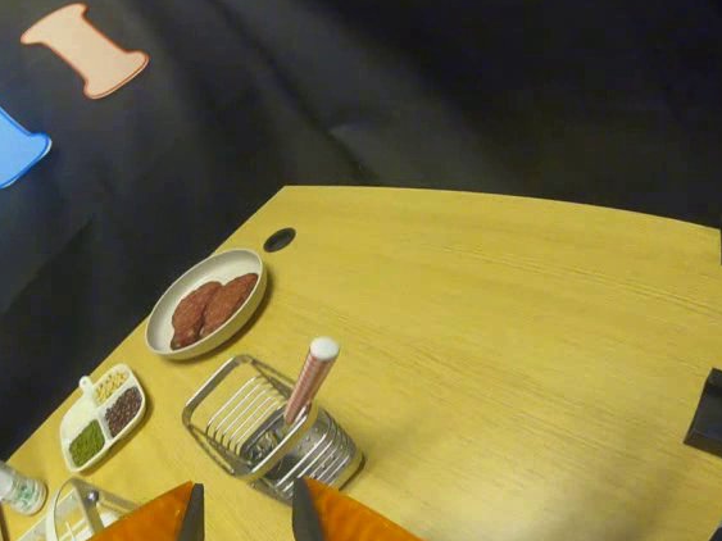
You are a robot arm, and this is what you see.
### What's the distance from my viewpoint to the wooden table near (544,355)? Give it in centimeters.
Roughly 28.2 cm from the viewpoint.

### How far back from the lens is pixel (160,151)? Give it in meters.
Depth: 0.776 m.

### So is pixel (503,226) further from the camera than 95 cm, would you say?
no

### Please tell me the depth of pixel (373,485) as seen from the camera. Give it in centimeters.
Approximately 24.9 cm.

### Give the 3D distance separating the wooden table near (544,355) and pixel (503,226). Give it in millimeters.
About 188 mm.

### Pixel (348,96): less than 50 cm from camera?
no

